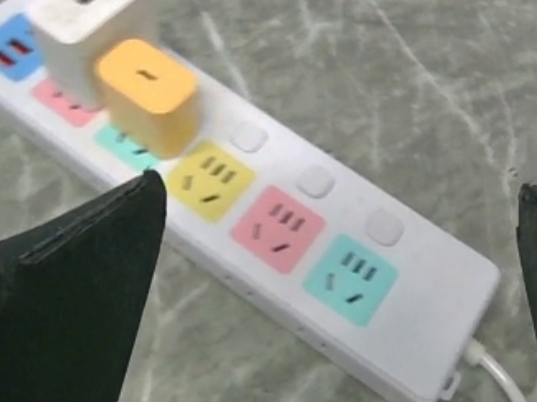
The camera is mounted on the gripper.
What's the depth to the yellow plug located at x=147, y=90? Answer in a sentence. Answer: That's 29 cm.
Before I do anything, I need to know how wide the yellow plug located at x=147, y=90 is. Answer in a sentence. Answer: I'd say 6 cm.
